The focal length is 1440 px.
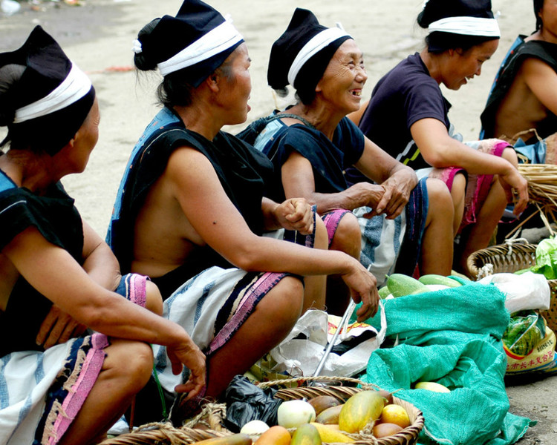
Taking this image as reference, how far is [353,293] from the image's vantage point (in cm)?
542

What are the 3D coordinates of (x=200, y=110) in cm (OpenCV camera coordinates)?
(-29, -42, 541)

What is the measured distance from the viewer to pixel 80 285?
410 centimetres

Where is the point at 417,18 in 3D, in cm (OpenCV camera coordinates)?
(81, -119, 841)

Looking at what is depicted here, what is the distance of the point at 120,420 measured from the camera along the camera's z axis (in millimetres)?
5129

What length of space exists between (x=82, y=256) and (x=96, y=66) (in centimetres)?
1235

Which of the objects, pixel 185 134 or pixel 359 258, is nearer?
pixel 185 134

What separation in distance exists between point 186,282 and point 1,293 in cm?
113

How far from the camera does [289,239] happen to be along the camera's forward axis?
5.90 metres

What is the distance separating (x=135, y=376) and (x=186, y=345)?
28cm

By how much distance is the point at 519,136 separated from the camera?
30.0 ft

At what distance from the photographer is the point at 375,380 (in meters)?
5.24

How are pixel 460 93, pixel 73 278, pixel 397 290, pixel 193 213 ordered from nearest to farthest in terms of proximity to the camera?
1. pixel 73 278
2. pixel 193 213
3. pixel 397 290
4. pixel 460 93

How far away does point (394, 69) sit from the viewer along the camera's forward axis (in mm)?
8117

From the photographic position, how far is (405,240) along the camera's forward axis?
7.20 meters

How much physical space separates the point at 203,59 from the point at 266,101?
30.8ft

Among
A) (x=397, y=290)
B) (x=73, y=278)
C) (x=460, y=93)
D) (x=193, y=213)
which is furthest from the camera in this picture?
(x=460, y=93)

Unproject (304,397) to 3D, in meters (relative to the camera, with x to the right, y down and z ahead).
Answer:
(0.09, 0.59, 4.79)

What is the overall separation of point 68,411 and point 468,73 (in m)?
4.49

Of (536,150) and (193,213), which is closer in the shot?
(193,213)

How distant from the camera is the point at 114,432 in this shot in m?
4.97

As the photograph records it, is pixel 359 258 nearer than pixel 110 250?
No

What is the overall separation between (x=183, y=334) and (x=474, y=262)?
3245 mm
